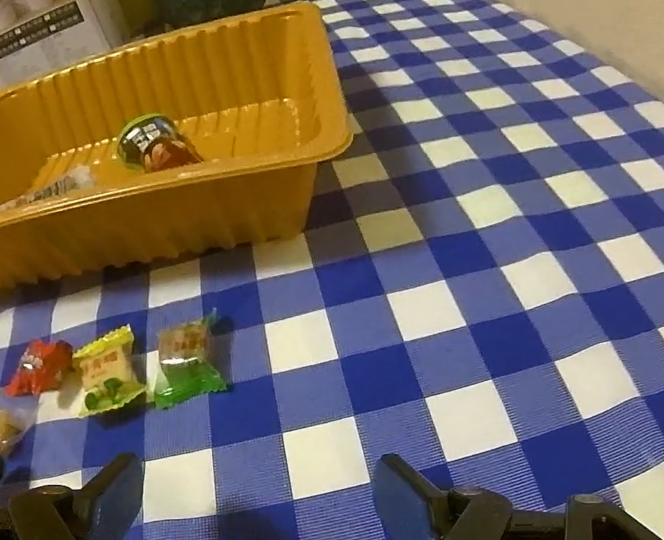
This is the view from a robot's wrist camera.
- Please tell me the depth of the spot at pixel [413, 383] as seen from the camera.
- 206 mm
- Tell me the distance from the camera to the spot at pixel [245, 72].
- 377 mm
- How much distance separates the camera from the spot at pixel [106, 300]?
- 263 mm
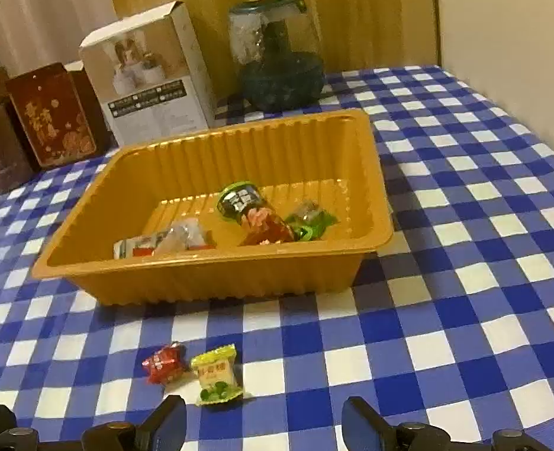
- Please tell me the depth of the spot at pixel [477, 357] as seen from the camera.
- 253 mm
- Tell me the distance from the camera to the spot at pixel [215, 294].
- 330 mm
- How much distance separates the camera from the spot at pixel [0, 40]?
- 1311 mm
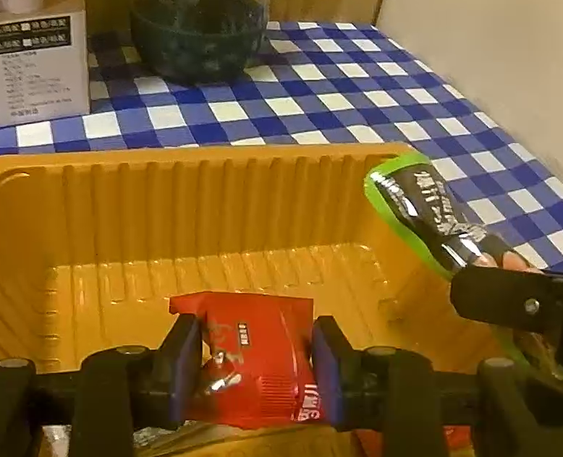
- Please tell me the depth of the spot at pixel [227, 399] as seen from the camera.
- 136 mm
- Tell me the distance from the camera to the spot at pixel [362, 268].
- 351 mm
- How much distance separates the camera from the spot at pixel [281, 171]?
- 317 mm
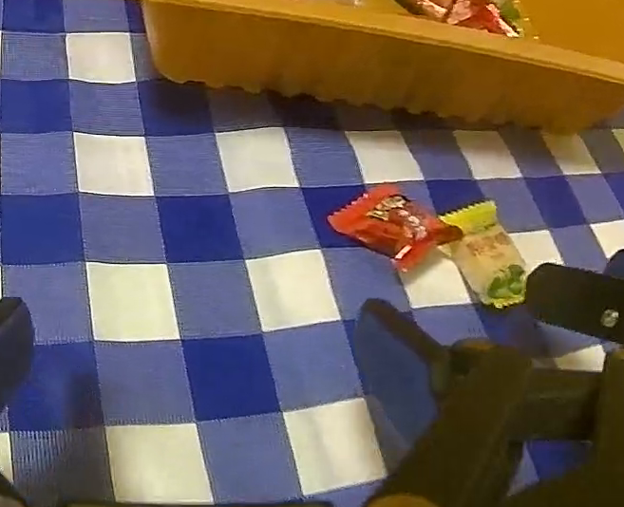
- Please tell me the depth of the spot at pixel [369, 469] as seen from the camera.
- 214 mm
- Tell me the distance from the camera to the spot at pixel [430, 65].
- 268 mm
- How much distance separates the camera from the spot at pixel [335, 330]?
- 238 mm
